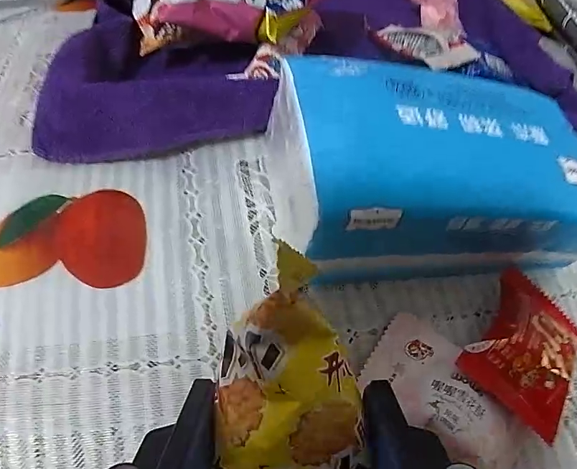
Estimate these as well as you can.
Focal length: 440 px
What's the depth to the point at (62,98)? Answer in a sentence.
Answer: From the viewpoint of this photo, the point at (62,98) is 18.4 centimeters away.
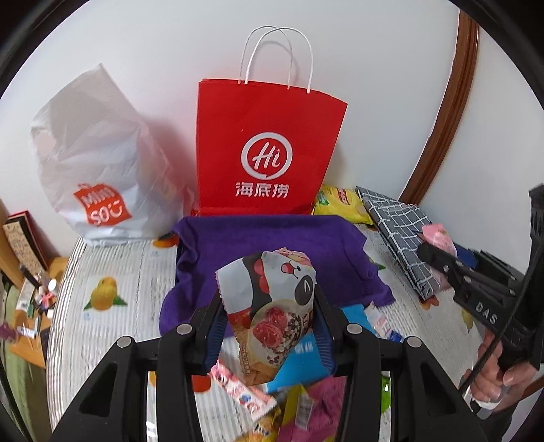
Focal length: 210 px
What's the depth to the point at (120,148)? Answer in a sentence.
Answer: From the viewpoint of this photo, the point at (120,148) is 20.7 centimeters away.
